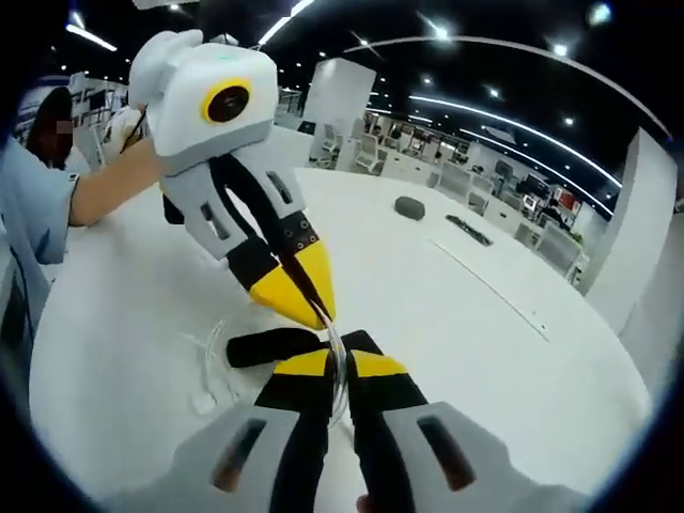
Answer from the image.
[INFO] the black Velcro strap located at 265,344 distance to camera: 14.0 centimetres
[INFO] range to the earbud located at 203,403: 9.7 centimetres
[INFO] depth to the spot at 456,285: 29.2 centimetres
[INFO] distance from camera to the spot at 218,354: 13.1 centimetres
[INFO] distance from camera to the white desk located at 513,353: 19.4 centimetres
